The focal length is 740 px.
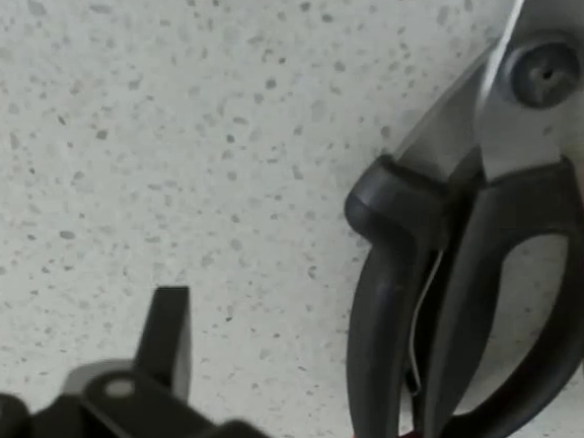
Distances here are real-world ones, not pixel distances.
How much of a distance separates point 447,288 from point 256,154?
65 mm

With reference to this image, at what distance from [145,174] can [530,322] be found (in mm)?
132

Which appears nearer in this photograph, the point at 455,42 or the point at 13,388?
the point at 455,42

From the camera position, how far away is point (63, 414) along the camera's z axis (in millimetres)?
114

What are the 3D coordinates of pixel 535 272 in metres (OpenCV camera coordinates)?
(0.073, 0.016, 0.230)

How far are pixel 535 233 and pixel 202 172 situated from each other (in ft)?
0.30

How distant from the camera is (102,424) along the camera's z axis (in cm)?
10.6

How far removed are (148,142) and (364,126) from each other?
0.06 m

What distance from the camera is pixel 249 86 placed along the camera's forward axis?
0.19 meters

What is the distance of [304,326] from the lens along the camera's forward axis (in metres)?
0.24

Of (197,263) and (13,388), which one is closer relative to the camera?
(197,263)

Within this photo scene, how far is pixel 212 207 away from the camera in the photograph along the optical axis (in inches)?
8.12

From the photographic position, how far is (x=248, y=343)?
0.24m

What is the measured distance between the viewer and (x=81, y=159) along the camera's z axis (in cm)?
19.4

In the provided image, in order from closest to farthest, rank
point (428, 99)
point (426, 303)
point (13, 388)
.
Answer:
1. point (428, 99)
2. point (426, 303)
3. point (13, 388)

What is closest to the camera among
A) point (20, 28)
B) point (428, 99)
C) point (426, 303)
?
point (20, 28)

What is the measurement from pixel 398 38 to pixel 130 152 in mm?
74

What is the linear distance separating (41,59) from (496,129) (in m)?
0.11

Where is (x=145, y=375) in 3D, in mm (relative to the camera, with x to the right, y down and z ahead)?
(-24, 25, 119)

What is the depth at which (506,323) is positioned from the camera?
242mm

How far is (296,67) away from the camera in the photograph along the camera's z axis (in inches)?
7.24

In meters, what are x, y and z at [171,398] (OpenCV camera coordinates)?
(-0.019, 0.028, 0.113)

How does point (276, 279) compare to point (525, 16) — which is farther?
point (276, 279)
